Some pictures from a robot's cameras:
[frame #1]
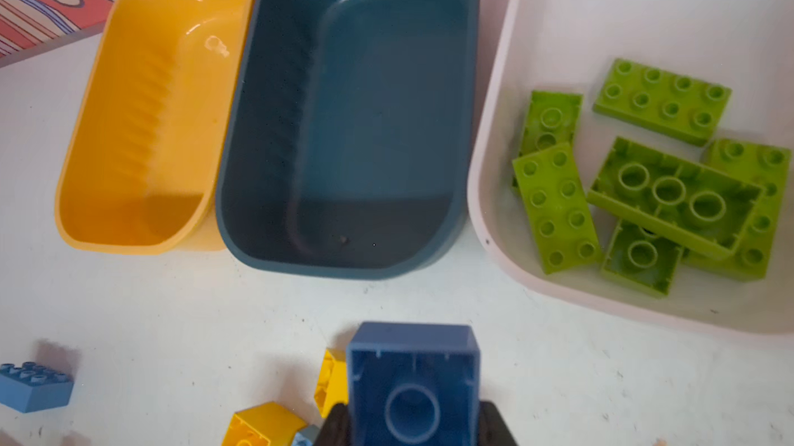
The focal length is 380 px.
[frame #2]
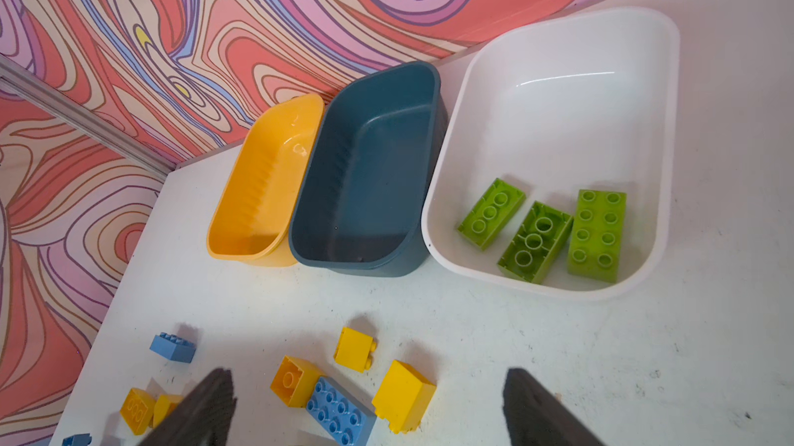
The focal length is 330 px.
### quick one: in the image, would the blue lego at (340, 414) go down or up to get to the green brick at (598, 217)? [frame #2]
Up.

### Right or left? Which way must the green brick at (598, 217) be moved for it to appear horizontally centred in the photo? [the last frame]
Left.

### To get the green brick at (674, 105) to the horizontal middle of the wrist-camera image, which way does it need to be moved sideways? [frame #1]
Left.

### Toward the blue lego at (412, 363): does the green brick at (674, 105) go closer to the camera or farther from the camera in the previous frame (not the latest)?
Closer.

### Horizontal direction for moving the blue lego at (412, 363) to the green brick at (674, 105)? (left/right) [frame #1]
Right.

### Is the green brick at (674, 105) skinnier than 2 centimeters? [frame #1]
No.

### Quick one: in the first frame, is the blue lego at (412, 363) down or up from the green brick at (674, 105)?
Down.

